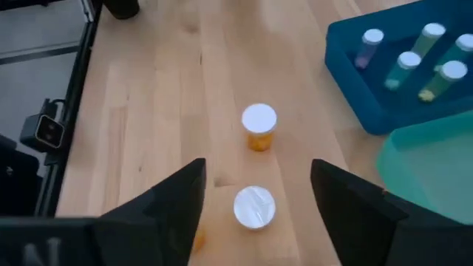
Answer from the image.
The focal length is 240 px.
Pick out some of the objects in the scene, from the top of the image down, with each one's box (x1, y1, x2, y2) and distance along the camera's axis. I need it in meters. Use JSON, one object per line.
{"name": "dark blue plastic bin", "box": [325, 0, 473, 134], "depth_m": 0.307}
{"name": "small vial with white cap", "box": [412, 23, 446, 58], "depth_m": 0.357}
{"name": "small vial with white cap", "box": [355, 29, 384, 69], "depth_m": 0.363}
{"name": "small vial with white cap", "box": [384, 52, 421, 91], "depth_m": 0.338}
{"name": "small vial with white cap", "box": [418, 61, 468, 102], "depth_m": 0.322}
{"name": "small black camera", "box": [20, 99, 65, 152], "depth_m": 0.356}
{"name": "small vial with white cap", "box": [242, 103, 277, 151], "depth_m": 0.311}
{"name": "teal plastic bin", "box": [377, 111, 473, 225], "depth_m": 0.327}
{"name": "small vial with white cap", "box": [234, 185, 276, 230], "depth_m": 0.259}

